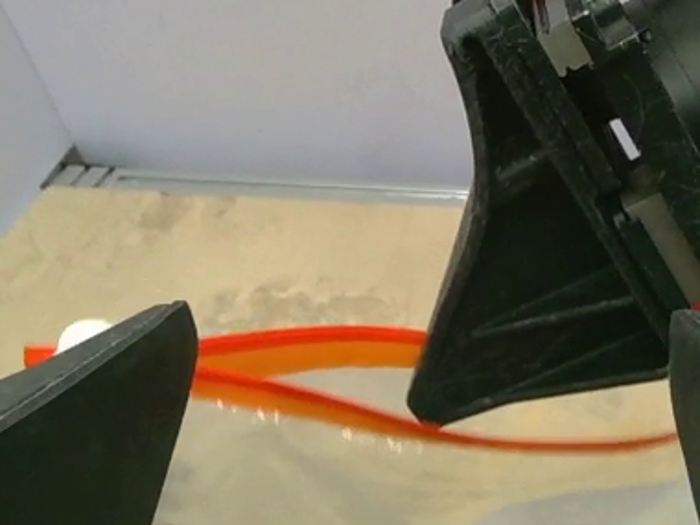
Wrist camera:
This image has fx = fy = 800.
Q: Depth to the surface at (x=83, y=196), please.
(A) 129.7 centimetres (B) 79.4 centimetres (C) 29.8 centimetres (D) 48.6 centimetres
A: (B)
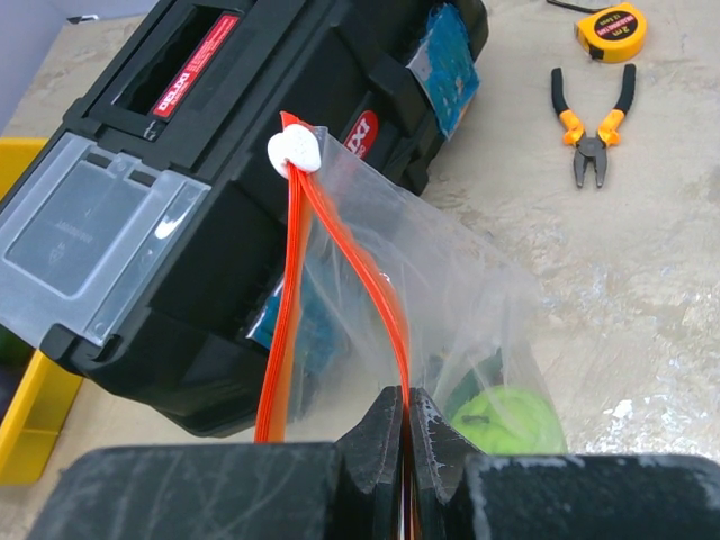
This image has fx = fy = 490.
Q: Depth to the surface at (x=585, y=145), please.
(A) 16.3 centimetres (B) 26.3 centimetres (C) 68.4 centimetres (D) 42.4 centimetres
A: (D)
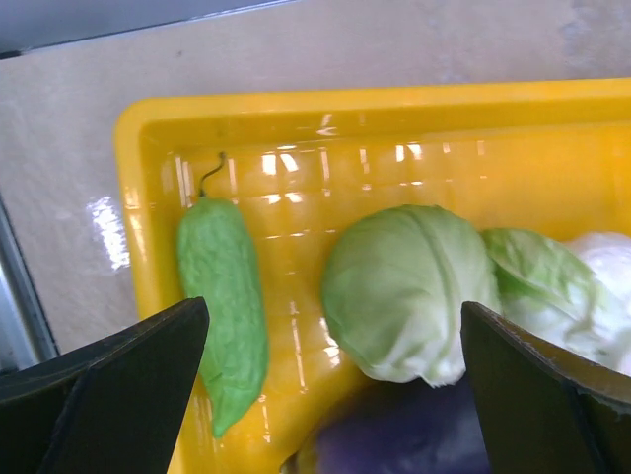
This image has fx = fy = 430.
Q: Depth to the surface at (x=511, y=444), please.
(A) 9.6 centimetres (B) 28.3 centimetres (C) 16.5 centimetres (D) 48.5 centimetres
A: (A)
